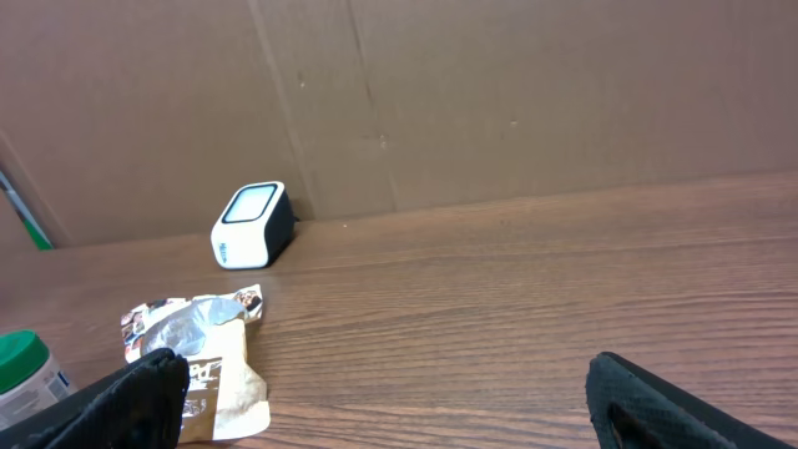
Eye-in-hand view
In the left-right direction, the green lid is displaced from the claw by 322 mm left.
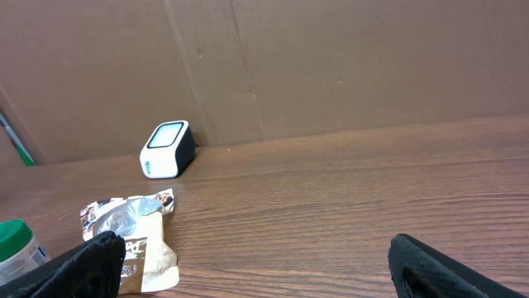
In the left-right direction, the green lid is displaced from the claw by 322 mm left.
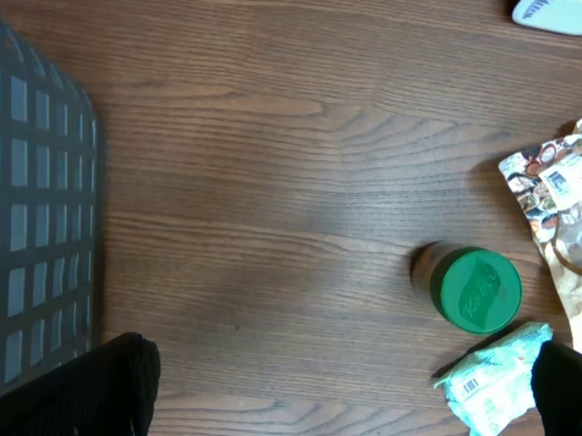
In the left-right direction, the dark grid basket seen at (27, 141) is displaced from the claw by 177 mm left.
